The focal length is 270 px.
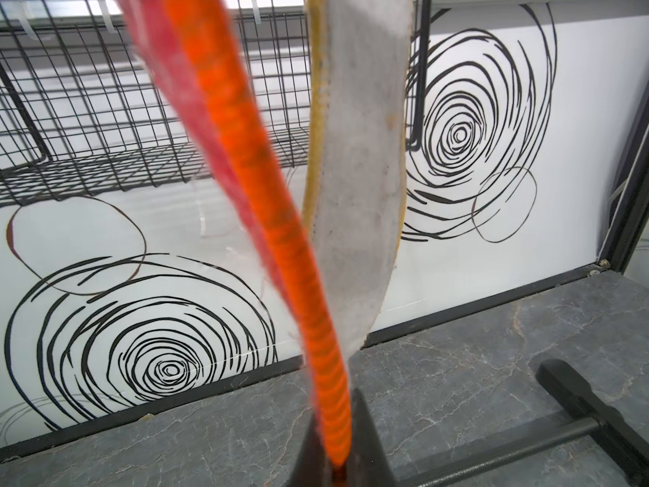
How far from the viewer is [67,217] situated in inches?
11.93

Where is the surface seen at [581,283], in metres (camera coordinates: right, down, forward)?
(0.424, 0.061, 0.422)

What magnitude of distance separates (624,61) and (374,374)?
0.54 metres

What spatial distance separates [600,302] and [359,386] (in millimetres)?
384

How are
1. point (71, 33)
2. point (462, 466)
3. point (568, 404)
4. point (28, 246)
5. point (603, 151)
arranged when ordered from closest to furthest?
point (71, 33) < point (462, 466) < point (568, 404) < point (28, 246) < point (603, 151)

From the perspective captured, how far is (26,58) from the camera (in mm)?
218

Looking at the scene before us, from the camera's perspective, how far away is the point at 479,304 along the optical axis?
0.44m

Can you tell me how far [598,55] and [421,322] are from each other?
1.399 ft

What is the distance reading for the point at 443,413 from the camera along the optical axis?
0.977 ft

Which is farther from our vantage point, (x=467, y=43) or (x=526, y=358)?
(x=526, y=358)

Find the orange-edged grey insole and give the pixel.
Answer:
(268, 202)

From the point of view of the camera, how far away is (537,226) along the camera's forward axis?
0.45 metres

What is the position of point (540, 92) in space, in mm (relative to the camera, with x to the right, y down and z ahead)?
(298, -195, 359)

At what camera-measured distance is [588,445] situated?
251 millimetres

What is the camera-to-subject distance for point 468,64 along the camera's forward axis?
32.2 centimetres

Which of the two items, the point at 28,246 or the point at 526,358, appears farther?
the point at 526,358

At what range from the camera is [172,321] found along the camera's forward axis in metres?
0.37

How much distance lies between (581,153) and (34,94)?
66.9 centimetres
